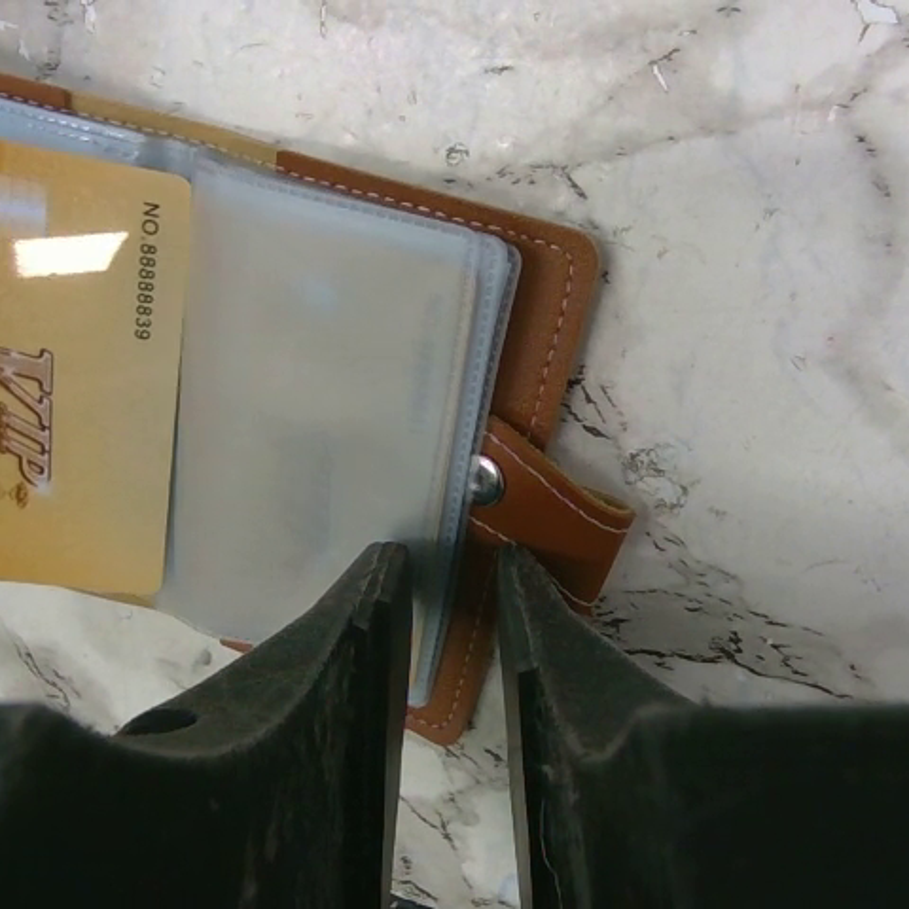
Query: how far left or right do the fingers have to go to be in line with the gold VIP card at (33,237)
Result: 2.8 inches left
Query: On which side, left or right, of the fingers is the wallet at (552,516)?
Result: right
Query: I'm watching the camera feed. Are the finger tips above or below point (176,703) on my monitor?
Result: above
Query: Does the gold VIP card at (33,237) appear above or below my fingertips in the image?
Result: above
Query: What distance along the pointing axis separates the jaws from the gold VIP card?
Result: roughly 1.5 inches
